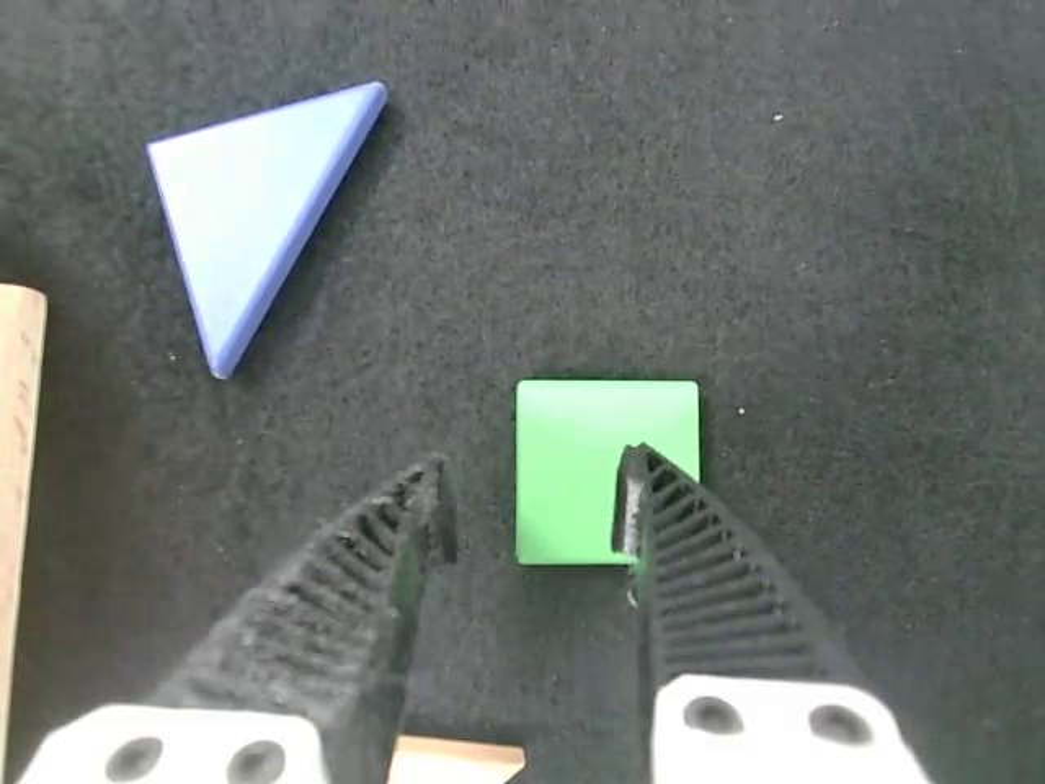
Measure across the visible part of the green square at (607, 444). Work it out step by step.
Actual span ≈ 3.6 cm
Edge pixels: (607, 379), (607, 564)
Span in the image = 564 − 379 = 185 px
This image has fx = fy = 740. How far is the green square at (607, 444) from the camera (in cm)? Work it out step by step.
Distance = focal length × actual span / span in the image = 740 × 3.6 / 185 = 14.4 cm
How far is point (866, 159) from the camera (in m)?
0.157
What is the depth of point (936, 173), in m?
0.156
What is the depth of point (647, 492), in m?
0.117
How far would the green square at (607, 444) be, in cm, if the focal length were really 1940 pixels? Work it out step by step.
Distance = focal length × actual span / span in the image = 1940 × 3.6 / 185 = 37.8 cm
